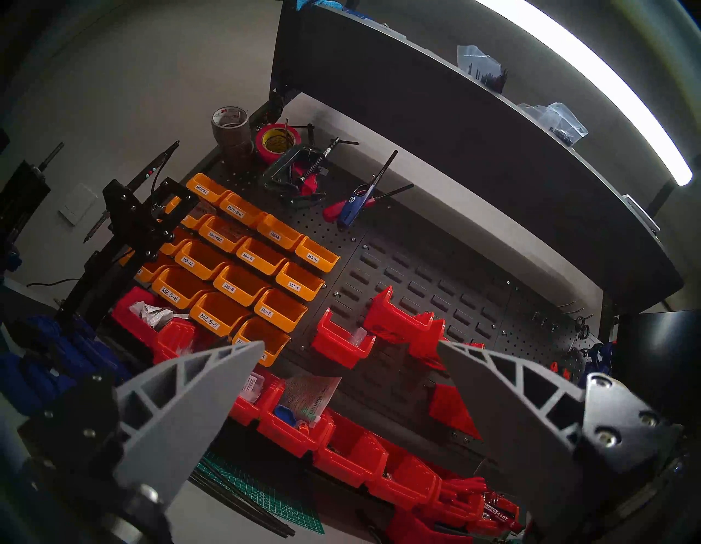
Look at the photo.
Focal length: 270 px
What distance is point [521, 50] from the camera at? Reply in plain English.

It's about 91.4 centimetres away.

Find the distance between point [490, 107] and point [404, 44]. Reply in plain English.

It's about 25.3 centimetres.

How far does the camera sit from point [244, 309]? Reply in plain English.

Around 55.8 centimetres.

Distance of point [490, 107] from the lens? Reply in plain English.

Roughly 57.8 centimetres from the viewpoint.

